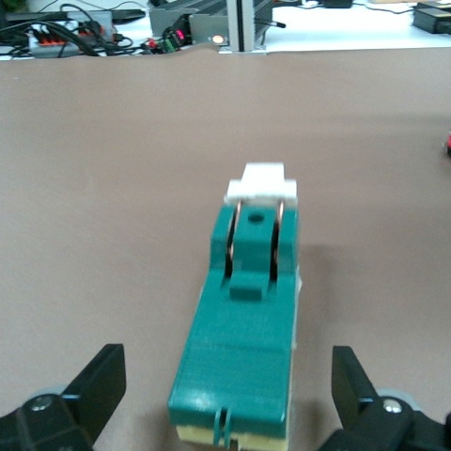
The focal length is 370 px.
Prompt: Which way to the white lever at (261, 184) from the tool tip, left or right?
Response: Right, I think.

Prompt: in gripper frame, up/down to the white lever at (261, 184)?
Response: 0.084m up in the wrist view.

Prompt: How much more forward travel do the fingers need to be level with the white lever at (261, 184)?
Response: About 0.048m, forward only.

